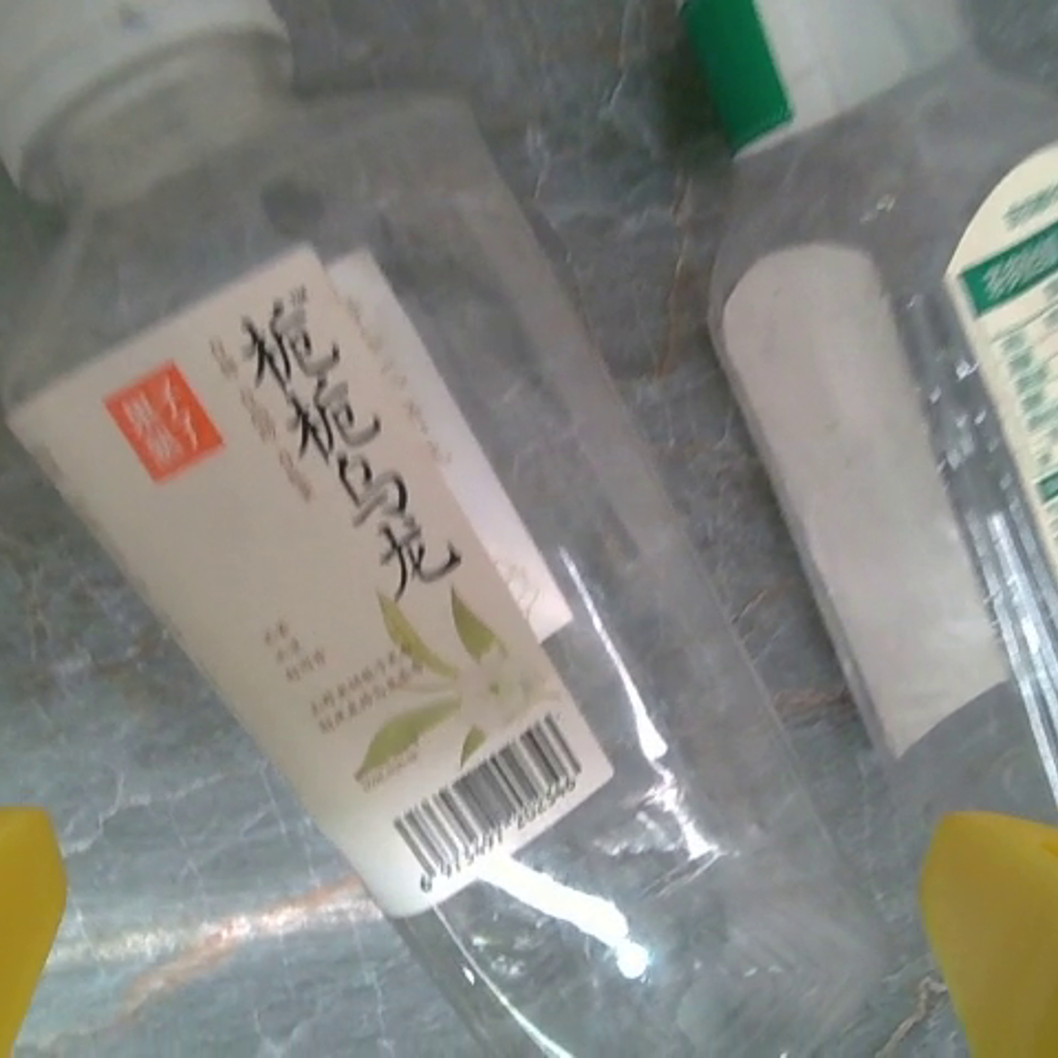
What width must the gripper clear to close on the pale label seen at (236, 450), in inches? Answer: 1.4in
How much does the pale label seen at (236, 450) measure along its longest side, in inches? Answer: 3.1in
